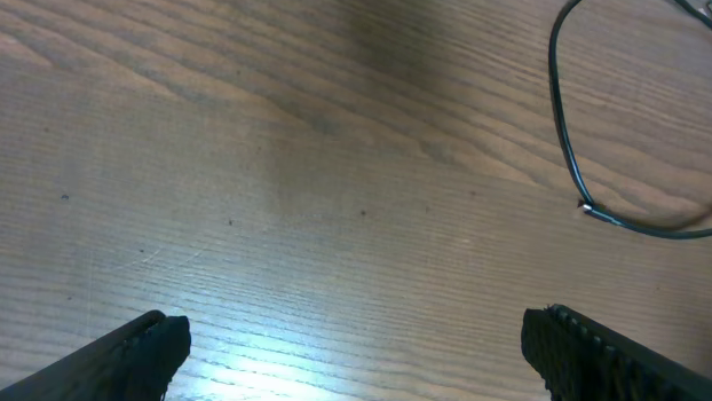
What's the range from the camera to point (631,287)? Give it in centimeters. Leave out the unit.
30.4
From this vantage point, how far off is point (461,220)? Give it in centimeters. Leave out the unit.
27.5
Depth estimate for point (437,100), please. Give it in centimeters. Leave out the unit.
27.3
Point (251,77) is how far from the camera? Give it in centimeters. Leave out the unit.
24.7
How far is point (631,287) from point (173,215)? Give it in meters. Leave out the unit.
0.356
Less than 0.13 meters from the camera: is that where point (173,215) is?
No.
